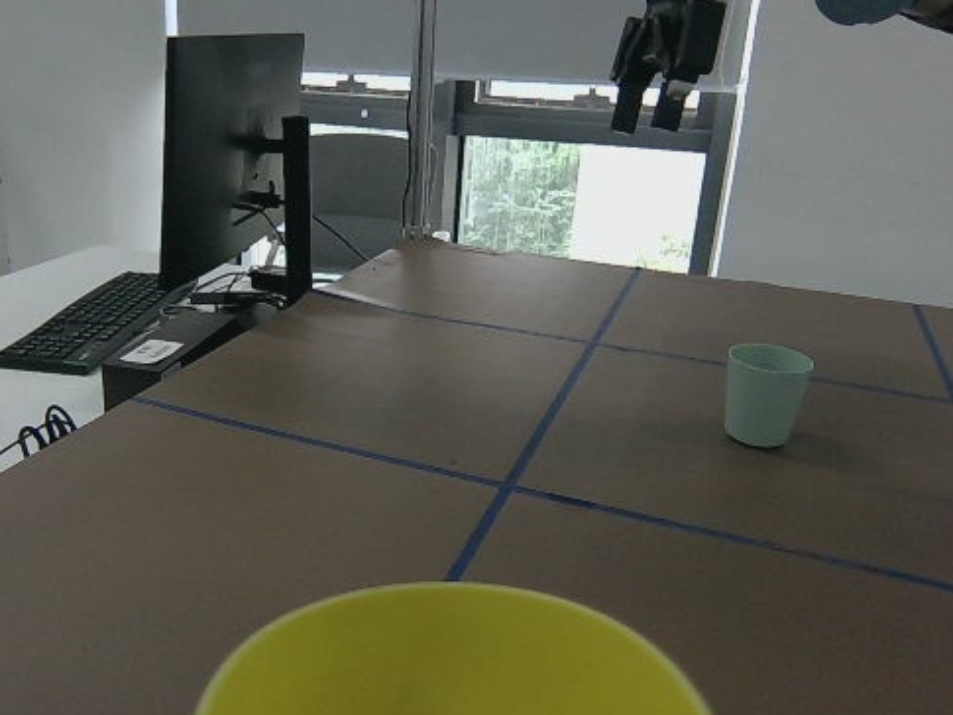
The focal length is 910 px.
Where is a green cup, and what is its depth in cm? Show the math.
Location: (765, 385)
Endpoints: (766, 447), (771, 345)
Apparent size = √((771 − 766)² + (447 − 345)²) = 102 px
Actual size ≈ 10.4 cm
Depth = focal length × actual size ÷ apparent size = 910 × 10.4 ÷ 102 = 92.8 cm
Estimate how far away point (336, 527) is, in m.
0.720
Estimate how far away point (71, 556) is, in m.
0.667
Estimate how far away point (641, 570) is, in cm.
68.1
